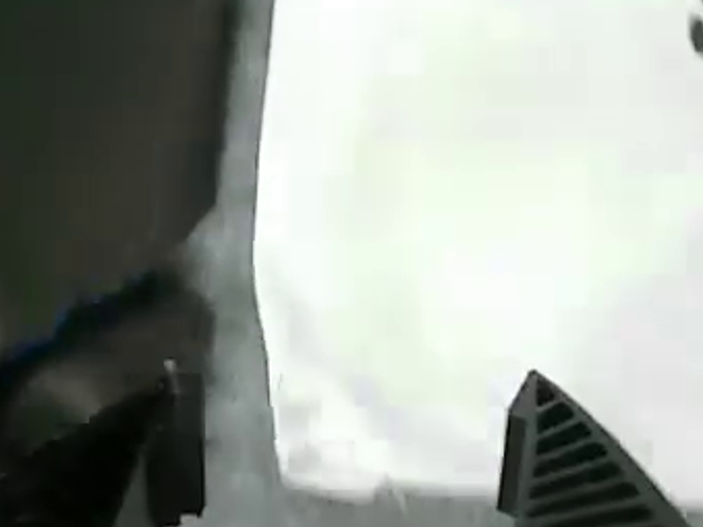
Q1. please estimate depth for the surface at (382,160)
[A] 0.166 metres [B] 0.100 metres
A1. A

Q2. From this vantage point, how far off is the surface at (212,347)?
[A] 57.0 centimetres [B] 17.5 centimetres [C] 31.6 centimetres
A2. B

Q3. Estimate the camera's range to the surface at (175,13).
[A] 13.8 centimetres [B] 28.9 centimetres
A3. A

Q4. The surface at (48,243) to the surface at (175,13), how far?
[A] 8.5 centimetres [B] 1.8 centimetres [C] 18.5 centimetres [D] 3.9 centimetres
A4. D

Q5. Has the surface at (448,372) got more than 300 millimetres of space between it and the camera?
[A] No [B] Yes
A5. A

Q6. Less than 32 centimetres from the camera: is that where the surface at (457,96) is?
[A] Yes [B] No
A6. A

